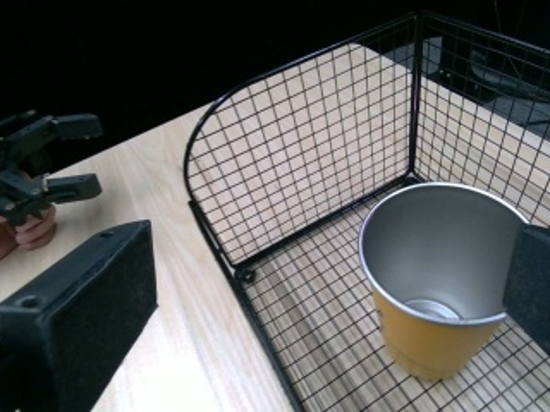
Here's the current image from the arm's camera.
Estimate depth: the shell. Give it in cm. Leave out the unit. Not in this picture.
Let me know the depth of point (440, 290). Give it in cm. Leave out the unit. 27.3
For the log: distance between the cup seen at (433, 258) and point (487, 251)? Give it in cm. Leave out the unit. 3.9
